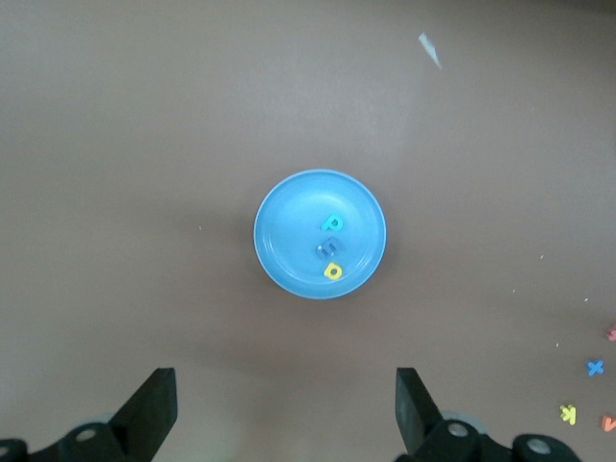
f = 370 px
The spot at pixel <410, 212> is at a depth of 575 millimeters.
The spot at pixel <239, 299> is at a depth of 606 millimeters.
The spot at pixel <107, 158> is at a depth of 563 millimeters.
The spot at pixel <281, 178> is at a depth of 567 millimeters.
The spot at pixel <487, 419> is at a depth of 644 millimeters.
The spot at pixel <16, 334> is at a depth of 619 millimeters.
